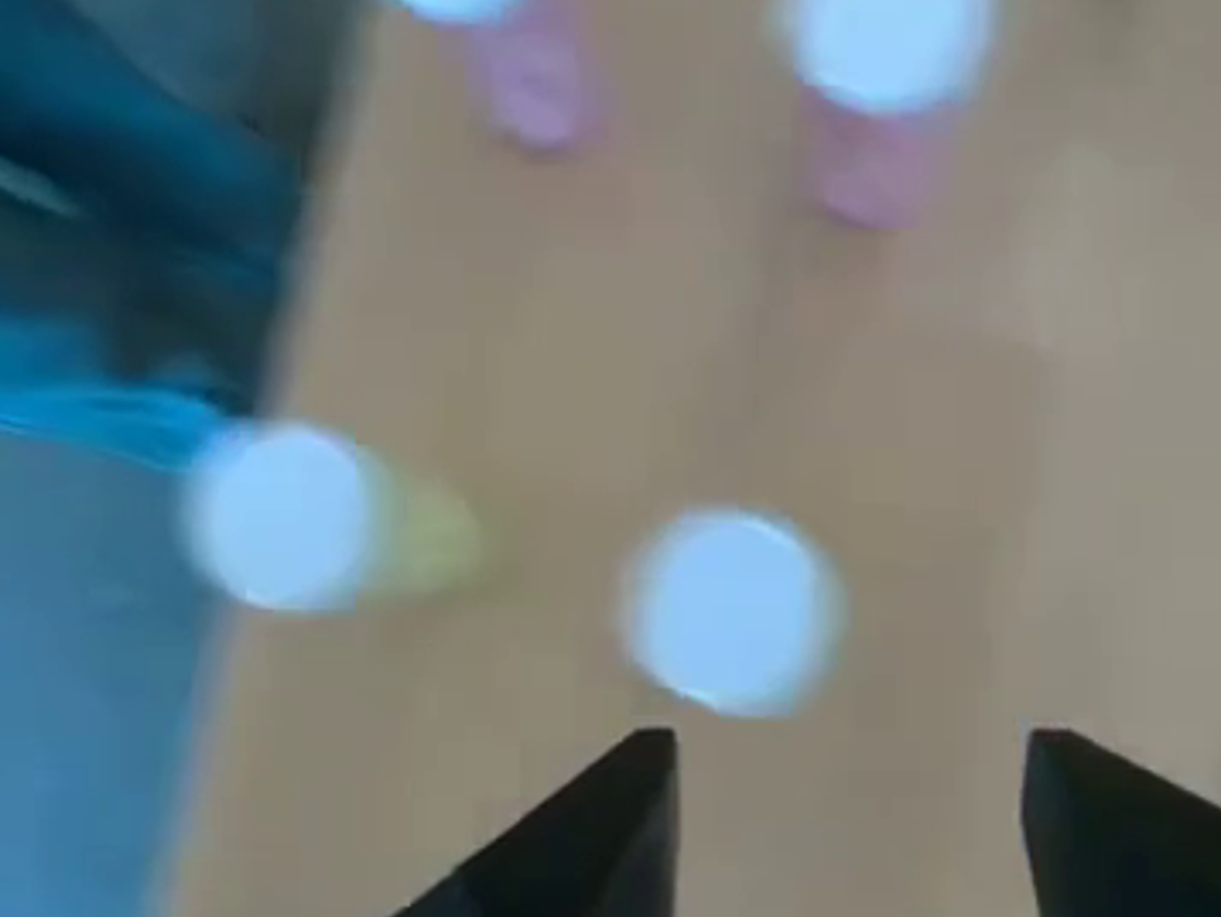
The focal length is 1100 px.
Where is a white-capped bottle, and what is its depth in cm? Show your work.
Position in the image: (733, 610)
Edge pixels: (708, 710), (758, 511)
Size in pixels = √((758 - 708)² + (710 - 511)²) = 205 px
Actual size ≈ 2.8 cm
Depth = focal length · actual size / size in pixels = 1100 · 2.8 / 205 = 15.0 cm
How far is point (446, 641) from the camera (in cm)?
21.6
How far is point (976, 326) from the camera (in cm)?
20.9
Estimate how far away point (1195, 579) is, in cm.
20.4
